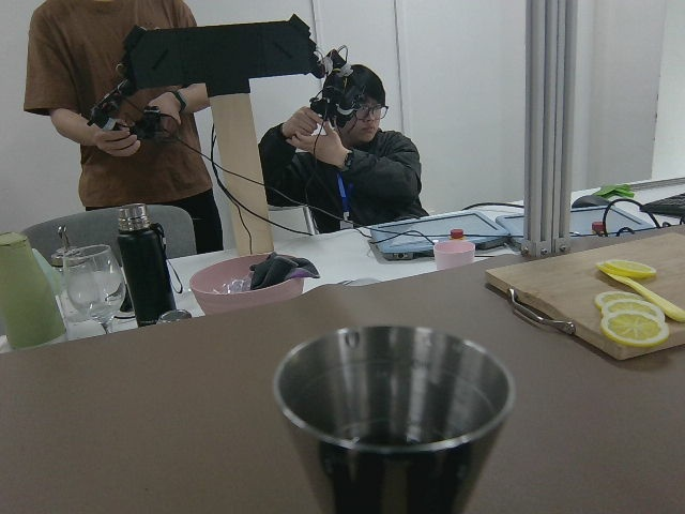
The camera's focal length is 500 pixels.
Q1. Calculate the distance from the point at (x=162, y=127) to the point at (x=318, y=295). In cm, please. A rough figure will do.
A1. 96

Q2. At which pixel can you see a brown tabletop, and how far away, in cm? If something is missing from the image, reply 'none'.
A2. (x=162, y=407), 48cm

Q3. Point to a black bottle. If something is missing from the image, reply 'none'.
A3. (x=140, y=262)

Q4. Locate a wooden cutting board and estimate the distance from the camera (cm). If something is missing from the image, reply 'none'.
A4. (x=557, y=292), 59cm

